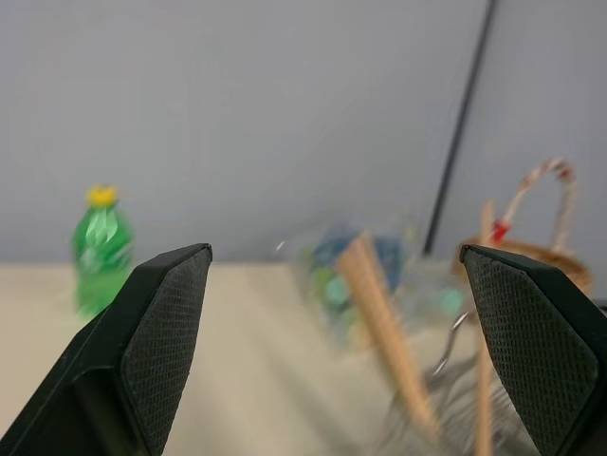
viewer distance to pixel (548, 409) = 67mm.
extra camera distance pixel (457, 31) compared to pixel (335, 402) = 486mm.
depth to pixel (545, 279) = 73mm.
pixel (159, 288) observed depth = 70mm.
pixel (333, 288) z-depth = 532mm.
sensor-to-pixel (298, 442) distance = 346mm.
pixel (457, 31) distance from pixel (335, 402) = 884mm.
